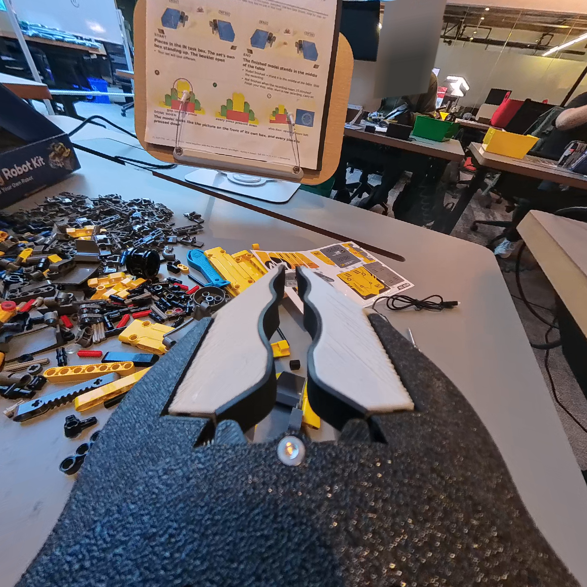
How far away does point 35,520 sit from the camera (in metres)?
0.13

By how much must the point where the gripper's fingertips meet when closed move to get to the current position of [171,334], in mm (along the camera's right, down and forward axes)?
(-103, 49, 57)

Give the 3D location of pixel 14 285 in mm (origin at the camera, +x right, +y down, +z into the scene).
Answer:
(-259, -7, 228)

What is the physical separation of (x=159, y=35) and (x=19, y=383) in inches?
19.46

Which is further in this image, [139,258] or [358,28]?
[358,28]

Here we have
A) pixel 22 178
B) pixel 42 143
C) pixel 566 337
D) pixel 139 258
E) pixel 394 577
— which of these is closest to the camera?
pixel 394 577

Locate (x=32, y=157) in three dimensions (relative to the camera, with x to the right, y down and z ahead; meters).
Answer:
(-0.385, -0.201, 0.364)

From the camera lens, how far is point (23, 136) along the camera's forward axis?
35.7 centimetres

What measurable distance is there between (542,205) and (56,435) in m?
1.96

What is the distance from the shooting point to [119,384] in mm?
174

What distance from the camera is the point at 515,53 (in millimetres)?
4156

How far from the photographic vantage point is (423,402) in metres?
0.07

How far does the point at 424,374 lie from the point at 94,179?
1.940 feet

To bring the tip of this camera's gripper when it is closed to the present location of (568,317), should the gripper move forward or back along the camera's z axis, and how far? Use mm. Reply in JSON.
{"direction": "forward", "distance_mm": 134}

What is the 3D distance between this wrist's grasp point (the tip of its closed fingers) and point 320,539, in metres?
0.12

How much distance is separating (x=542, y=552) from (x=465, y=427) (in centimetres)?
2.1

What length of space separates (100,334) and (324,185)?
1.82 meters

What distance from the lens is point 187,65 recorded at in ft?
1.26

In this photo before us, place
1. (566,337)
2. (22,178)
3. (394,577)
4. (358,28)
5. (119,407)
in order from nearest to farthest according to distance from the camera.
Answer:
(394,577), (119,407), (566,337), (22,178), (358,28)

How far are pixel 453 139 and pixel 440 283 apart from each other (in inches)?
76.09

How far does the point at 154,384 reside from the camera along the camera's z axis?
0.07 meters

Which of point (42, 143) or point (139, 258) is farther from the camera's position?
point (42, 143)

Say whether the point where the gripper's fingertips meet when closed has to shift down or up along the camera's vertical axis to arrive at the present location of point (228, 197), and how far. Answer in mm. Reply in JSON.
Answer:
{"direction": "up", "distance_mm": 174}

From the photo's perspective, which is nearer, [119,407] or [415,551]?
[415,551]

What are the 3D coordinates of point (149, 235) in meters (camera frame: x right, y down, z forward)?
(-0.184, -0.074, 0.315)

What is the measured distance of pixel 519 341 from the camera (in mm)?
284

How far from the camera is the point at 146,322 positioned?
0.22m
